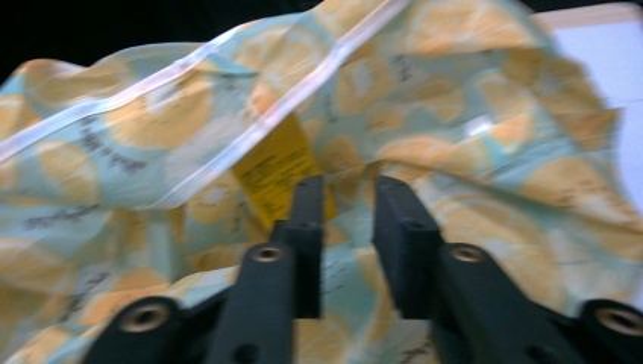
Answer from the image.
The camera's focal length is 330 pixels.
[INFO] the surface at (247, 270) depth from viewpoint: 6.4 centimeters
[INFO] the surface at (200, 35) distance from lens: 148.5 centimeters
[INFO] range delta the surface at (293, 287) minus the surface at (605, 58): -21.3 centimeters
